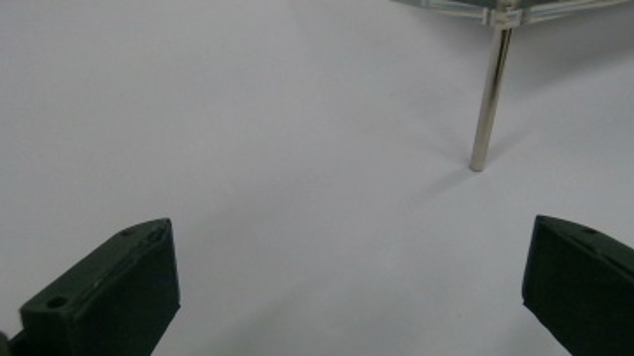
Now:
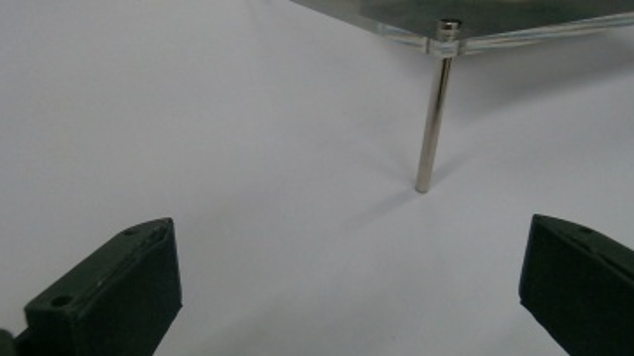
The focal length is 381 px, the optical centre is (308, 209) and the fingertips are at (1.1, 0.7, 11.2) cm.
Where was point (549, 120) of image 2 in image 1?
[610, 92]
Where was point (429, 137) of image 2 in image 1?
[486, 114]
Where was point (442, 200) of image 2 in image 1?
[495, 181]
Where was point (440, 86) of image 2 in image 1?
[499, 60]
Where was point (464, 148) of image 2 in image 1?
[520, 124]
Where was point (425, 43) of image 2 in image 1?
[485, 14]
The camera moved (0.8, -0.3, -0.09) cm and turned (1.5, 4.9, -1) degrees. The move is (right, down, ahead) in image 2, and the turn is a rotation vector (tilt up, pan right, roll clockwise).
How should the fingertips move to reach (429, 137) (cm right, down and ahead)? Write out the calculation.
Match in image 1: (486, 114)
Lens distortion: small
Without the rotation = (486, 114) rotated by (-1.5, -4.9, 1) degrees = (448, 130)
Shift in x = 448 - 429 = 19 px
Pixels from centre = 448 - 308 = 140 px
Depth = (focal length * move right - pixels from centre * move ahead) / shift = (381 * 0.8 - 140 * (-0.09)) / 19 = (304.8 - (-12.6)) / 19 = 317.4 / 19 = 16.7 cm
Right of the camera = (x - centre x) * depth / focal length = (429 - 308) * 16.7 / 381 = 5.3 cm
Down from the camera = (y - centre y) * depth / focal length = (137 - 209) * 16.7 / 381 = -3.2 cm
From the fingertips = (right, down, depth) - fingertips = (5.3, -3.2, 16.7) - (1.1, 0.7, 11.2) = (4.2, -3.9, 5.5) cm
If I closed now, would that point be between the fingertips? no
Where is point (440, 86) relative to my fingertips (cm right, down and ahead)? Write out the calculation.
Match in image 1: (499, 60)
Lens distortion: small
Without the rotation = (499, 60) rotated by (-1.5, -4.9, 1) degrees = (461, 80)
Shift in x = 461 - 440 = 21 px
Pixels from centre = 461 - 308 = 153 px
Depth = (focal length * move right - pixels from centre * move ahead) / shift = (381 * 0.8 - 153 * (-0.09)) / 21 = (304.8 - (-13.77)) / 21 = 318.57 / 21 = 15.2 cm
Right of the camera = (x - centre x) * depth / focal length = (440 - 308) * 15.2 / 381 = 5.3 cm
Down from the camera = (y - centre y) * depth / focal length = (86 - 209) * 15.2 / 381 = -4.9 cm
From the fingertips = (right, down, depth) - fingertips = (5.3, -4.9, 15.2) - (1.1, 0.7, 11.2) = (4.2, -5.6, 4.0) cm
If I closed now, would that point be between the fingertips? no
